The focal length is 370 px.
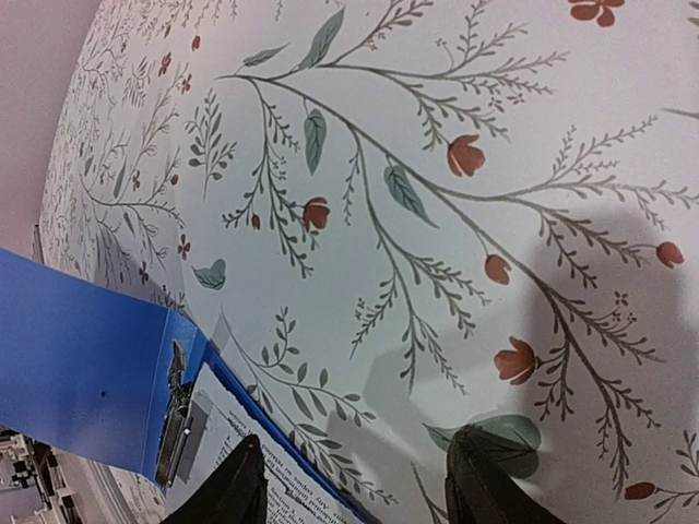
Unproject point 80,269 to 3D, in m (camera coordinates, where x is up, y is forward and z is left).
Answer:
(-0.009, 0.304, 0.270)

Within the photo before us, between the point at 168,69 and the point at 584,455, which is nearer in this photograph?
the point at 584,455

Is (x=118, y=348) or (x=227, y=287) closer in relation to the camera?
(x=227, y=287)

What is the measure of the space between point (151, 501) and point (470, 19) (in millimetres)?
365

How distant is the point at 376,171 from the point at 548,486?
0.104 metres

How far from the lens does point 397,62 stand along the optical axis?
0.106m

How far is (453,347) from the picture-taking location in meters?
0.097

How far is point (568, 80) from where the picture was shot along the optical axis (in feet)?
0.252

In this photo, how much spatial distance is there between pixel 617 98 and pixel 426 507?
0.129 meters

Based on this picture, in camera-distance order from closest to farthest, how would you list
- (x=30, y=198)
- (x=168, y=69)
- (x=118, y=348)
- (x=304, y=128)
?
(x=304, y=128) < (x=118, y=348) < (x=168, y=69) < (x=30, y=198)

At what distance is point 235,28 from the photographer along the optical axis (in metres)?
0.156

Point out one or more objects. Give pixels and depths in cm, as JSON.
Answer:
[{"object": "metal clip", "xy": [175, 419], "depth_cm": 16.6}, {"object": "blue cover", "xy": [76, 370], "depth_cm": 17.0}]

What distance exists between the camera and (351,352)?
116mm

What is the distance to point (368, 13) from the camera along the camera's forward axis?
111mm

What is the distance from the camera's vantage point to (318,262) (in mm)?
123

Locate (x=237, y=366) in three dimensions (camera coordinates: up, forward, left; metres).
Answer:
(-0.045, 0.150, 0.049)

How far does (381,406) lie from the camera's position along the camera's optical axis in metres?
0.109

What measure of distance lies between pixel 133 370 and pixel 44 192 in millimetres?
537
